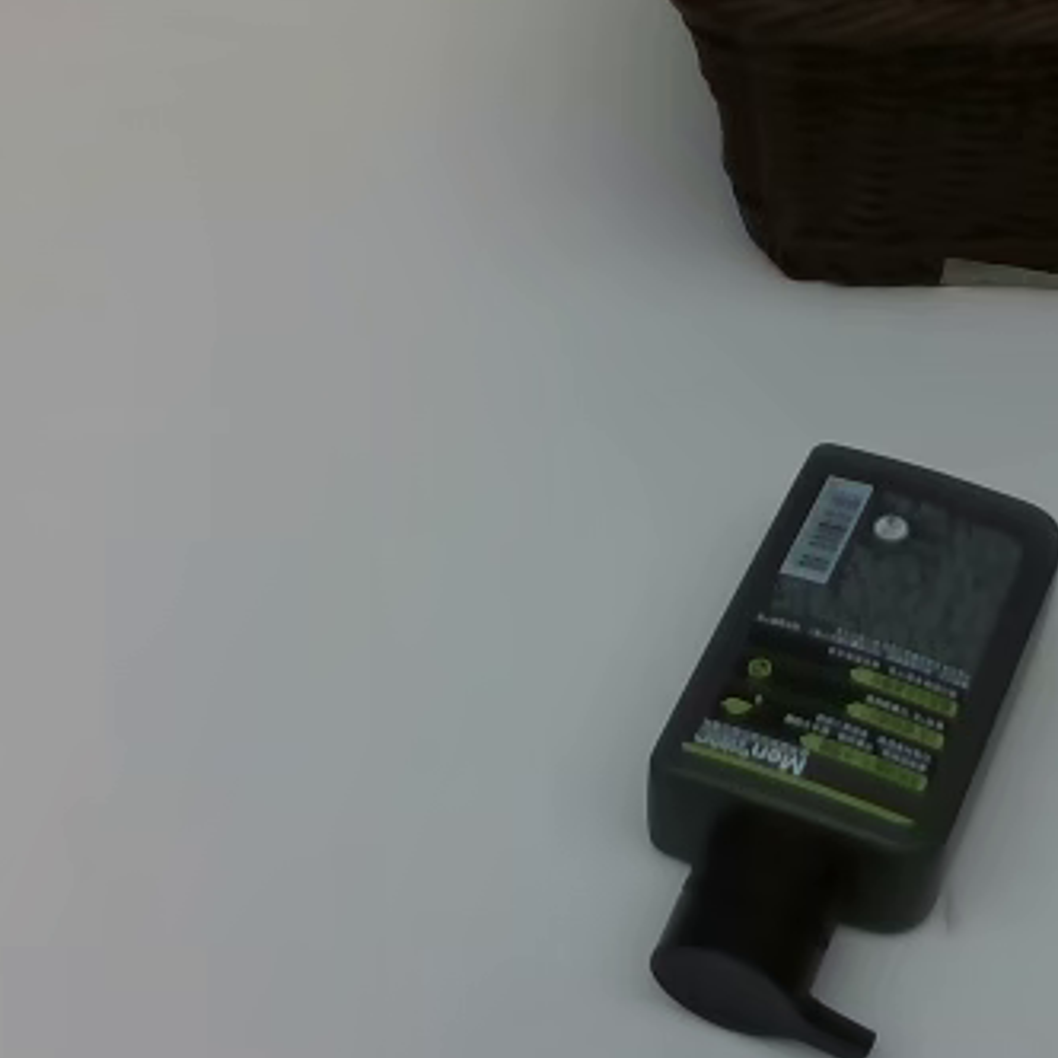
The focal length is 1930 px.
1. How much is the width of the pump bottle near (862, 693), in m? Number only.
0.065
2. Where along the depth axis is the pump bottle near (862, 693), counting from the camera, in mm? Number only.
415
